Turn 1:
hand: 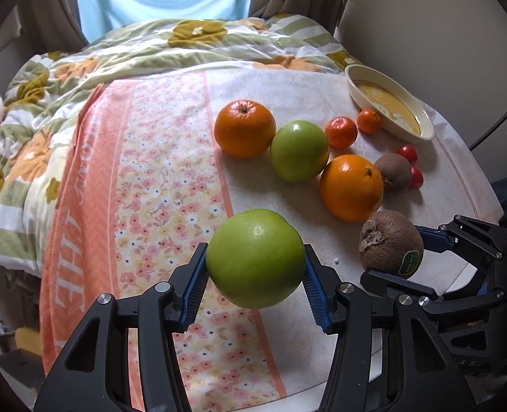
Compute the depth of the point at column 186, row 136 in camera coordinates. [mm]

202 millimeters

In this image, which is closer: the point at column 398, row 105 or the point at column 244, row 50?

the point at column 398, row 105

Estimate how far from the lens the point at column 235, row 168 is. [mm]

193 millimeters

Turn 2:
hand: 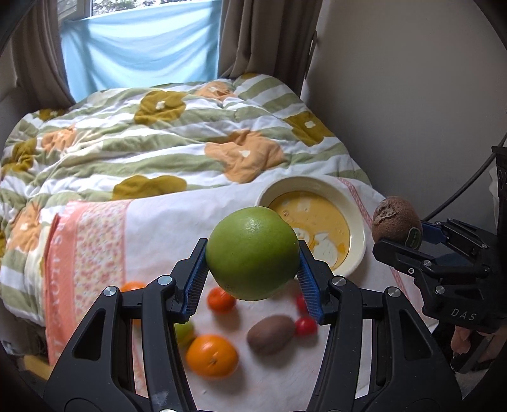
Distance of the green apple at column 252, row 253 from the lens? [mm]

83 millimeters

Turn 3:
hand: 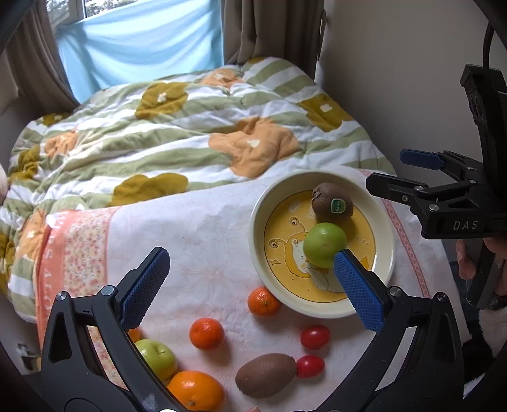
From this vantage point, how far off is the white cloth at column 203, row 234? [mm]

245 millimeters

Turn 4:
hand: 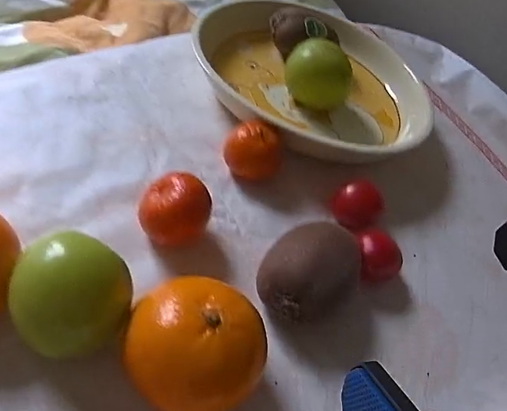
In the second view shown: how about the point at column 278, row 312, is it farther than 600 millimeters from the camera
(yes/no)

no

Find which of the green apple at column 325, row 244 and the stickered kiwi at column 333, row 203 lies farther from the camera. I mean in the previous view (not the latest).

the stickered kiwi

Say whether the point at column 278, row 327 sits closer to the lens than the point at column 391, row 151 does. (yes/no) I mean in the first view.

yes

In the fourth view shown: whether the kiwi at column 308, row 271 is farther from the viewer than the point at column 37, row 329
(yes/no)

yes

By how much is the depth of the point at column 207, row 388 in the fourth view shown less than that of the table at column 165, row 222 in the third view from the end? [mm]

124 millimeters

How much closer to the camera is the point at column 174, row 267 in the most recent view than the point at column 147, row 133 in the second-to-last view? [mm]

364 millimeters

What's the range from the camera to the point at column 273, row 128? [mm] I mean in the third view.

620 millimeters

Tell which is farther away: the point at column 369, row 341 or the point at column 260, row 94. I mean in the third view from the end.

the point at column 260, row 94

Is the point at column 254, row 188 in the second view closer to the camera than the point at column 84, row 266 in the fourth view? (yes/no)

no

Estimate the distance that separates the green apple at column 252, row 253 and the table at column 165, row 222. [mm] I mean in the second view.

252 millimeters

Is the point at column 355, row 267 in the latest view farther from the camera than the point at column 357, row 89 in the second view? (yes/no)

no

